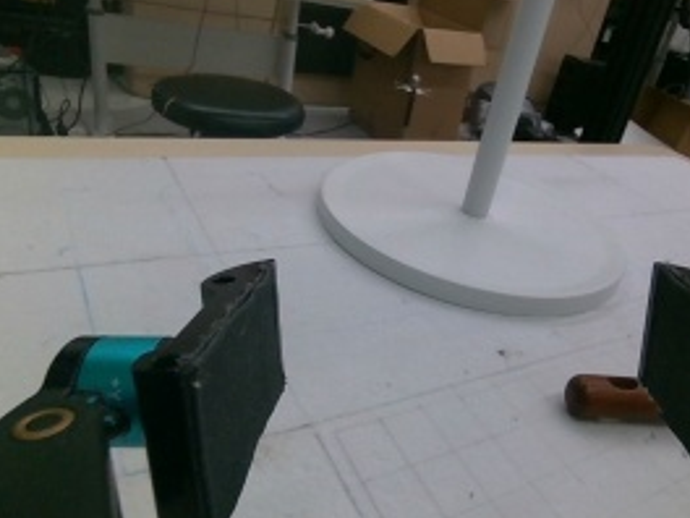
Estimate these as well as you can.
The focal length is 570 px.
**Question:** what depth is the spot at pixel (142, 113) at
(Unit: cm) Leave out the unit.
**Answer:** 217.2

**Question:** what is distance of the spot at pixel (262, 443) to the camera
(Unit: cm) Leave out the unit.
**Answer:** 20.6

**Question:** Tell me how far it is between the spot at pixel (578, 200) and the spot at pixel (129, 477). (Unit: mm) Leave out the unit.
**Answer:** 410

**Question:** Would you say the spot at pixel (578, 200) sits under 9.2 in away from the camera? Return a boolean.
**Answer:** false

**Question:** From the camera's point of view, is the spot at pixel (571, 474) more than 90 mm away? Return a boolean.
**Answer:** true

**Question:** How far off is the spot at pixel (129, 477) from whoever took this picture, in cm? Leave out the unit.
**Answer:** 18.8

